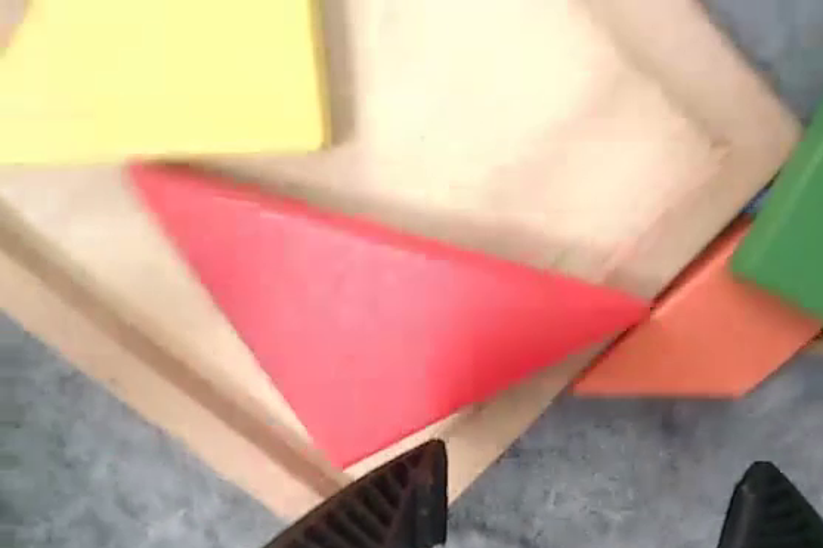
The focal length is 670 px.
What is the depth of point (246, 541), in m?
0.155
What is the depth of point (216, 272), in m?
0.126
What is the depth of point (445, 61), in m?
0.122
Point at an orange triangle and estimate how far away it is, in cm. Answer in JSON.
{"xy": [717, 333], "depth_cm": 12.8}
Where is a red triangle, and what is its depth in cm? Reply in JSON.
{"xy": [381, 328], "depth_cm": 12.7}
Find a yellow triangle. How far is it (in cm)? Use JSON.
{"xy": [107, 80], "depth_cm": 11.7}
